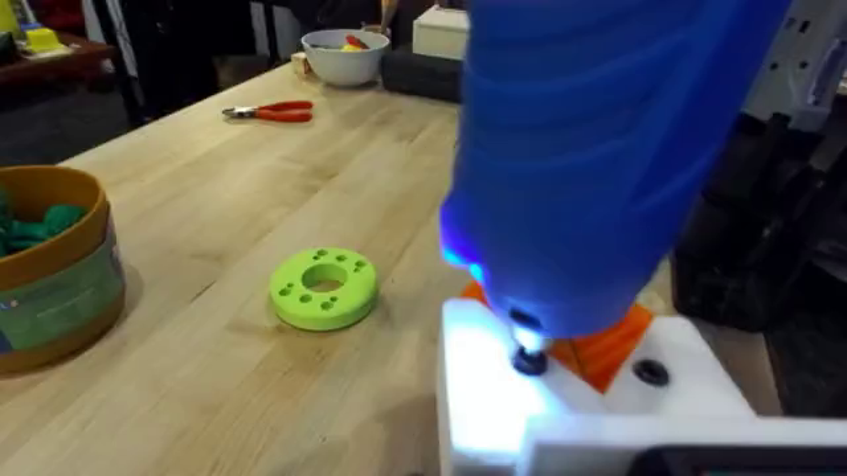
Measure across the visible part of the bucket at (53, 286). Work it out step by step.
Actual span: about 14.9 cm
Edge pixels: (62, 167), (62, 358)
Span in the image = 358 - 167 = 191 px
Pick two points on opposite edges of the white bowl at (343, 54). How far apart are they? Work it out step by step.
Actual span: about 12.3 cm
Edge pixels: (307, 58), (380, 58)
Span in the image = 380 - 307 = 73 px
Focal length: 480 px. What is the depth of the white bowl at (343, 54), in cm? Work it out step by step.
Depth = focal length * actual span / span in the image = 480 * 12.3 / 73 = 80.9 cm
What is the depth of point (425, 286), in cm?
43.0
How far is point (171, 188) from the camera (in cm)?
55.0
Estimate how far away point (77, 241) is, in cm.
31.6
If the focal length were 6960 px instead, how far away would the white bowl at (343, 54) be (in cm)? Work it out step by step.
Depth = focal length * actual span / span in the image = 6960 * 12.3 / 73 = 1172.7 cm
